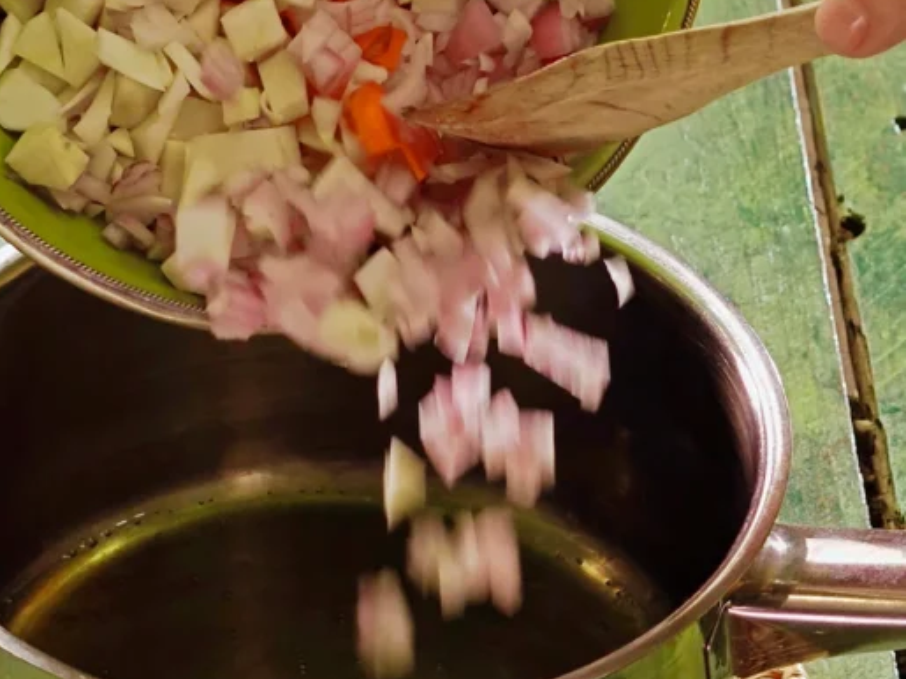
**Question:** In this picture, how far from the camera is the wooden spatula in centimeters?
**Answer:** 56.2 centimeters

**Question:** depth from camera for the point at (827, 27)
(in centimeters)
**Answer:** 54.2 centimeters

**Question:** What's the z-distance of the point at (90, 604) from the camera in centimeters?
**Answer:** 66.6 centimeters

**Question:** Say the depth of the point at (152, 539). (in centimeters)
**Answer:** 68.4 centimeters

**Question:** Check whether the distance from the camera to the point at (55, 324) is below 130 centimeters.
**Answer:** yes

